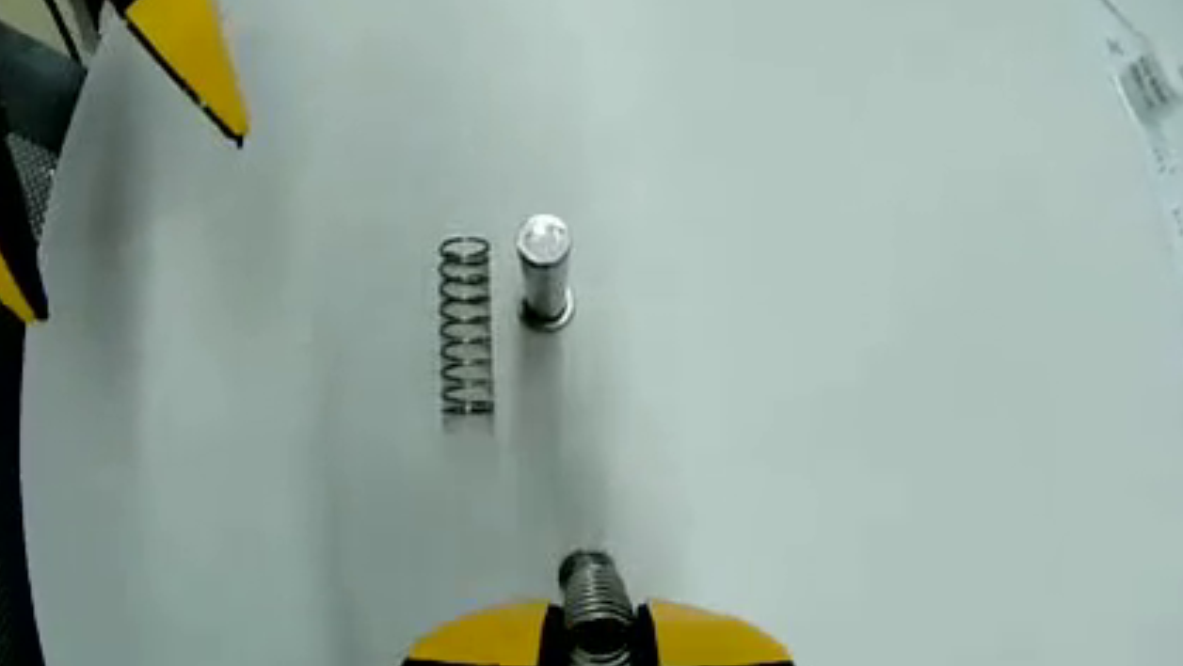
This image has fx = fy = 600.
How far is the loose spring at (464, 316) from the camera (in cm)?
18.6
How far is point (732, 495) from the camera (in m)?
0.172
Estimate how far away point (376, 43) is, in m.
0.197
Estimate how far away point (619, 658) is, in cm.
11.0
